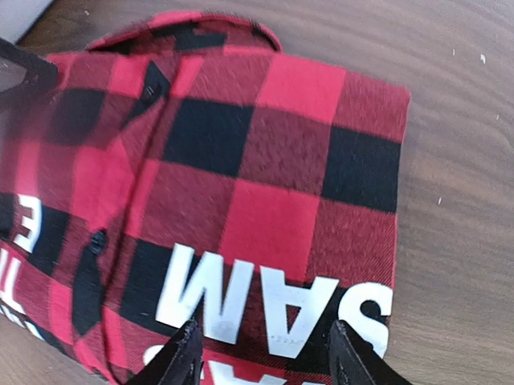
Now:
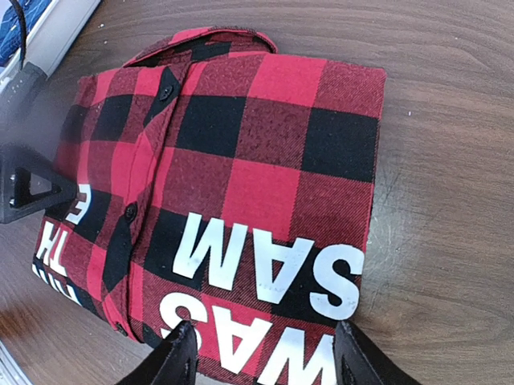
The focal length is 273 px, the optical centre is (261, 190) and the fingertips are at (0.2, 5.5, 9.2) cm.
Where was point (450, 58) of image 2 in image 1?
[487, 140]
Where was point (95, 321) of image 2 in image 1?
[58, 357]
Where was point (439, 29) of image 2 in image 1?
[484, 103]
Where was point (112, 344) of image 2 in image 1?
[78, 384]
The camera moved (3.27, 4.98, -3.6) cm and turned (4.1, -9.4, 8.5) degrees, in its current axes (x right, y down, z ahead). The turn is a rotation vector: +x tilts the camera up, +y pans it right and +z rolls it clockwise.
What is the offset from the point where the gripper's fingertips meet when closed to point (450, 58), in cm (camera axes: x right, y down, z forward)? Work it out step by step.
In image 1: (487, 140)
Lens distortion: too large to triangulate
Depth ≈ 15.5 cm
Right of the camera ≈ 14.3 cm
Down from the camera ≈ -10.0 cm
Offset = (right, down, depth) - fingertips = (14.3, -10.0, 15.5) - (0.2, 5.5, 9.2) = (14.1, -15.5, 6.3) cm
Between the fingers? no
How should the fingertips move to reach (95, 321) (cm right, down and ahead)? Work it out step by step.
In image 1: (58, 357)
Lens distortion: too large to triangulate
Depth ≈ 19.9 cm
Right of the camera ≈ -15.3 cm
Down from the camera ≈ 12.0 cm
Offset = (right, down, depth) - fingertips = (-15.3, 12.0, 19.9) - (0.2, 5.5, 9.2) = (-15.5, 6.5, 10.7) cm
Between the fingers? no
